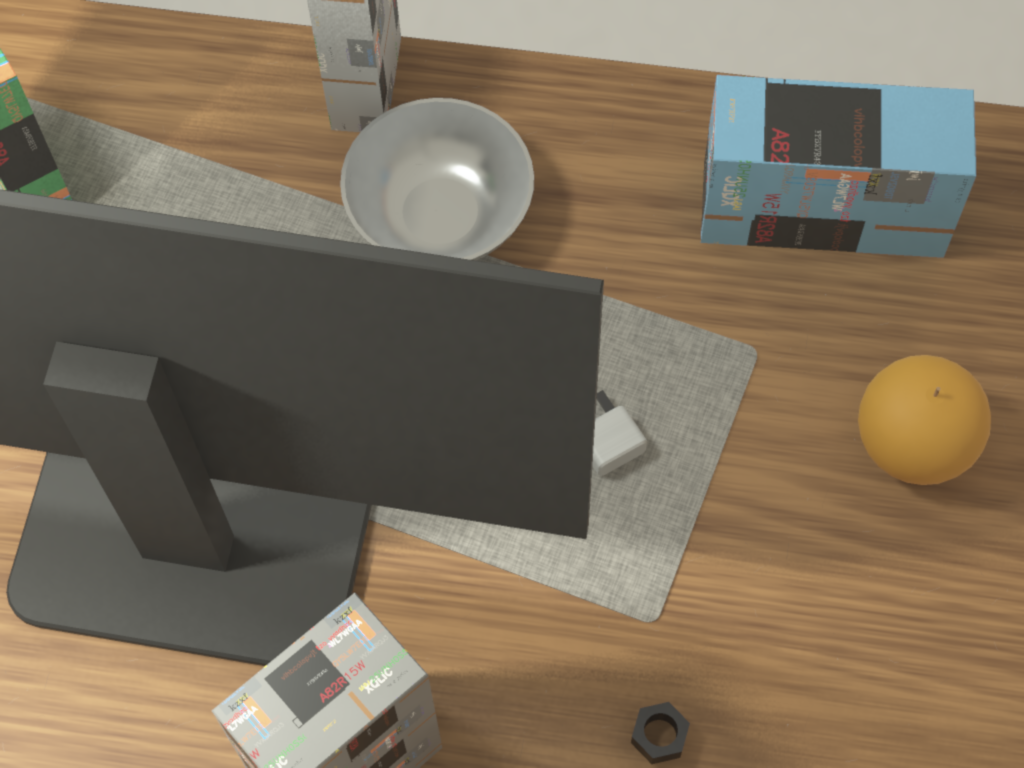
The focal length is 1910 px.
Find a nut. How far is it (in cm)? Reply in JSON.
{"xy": [663, 715], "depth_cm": 118.8}
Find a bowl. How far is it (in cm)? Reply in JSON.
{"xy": [437, 179], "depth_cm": 135.8}
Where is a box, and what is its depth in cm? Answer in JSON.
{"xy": [837, 165], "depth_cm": 123.5}
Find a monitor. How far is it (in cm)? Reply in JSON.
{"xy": [271, 405], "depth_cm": 103.3}
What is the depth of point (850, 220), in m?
1.295
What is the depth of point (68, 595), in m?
1.227
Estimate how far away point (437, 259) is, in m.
0.856
